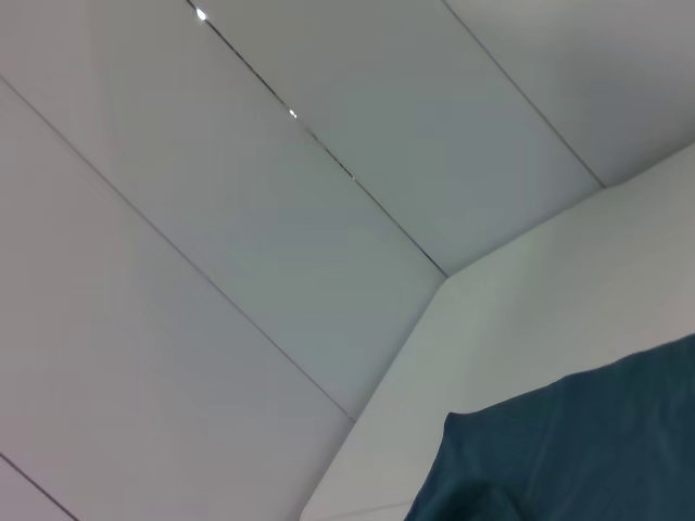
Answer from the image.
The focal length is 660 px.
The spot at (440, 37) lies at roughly 106 centimetres from the camera.
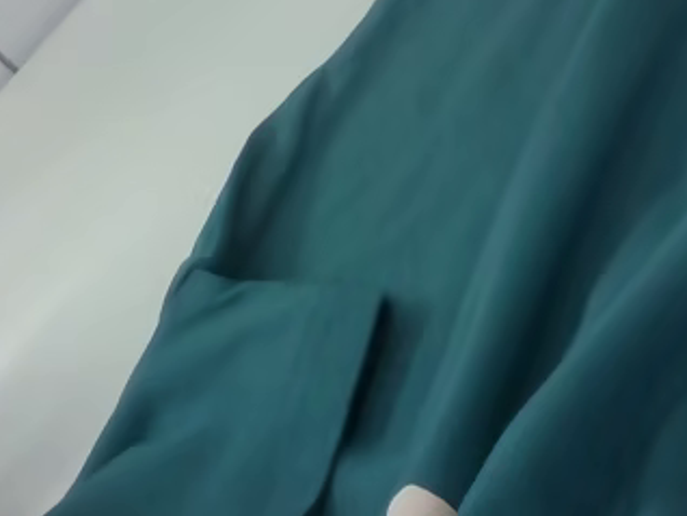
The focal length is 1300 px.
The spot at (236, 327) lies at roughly 41 centimetres from the camera.
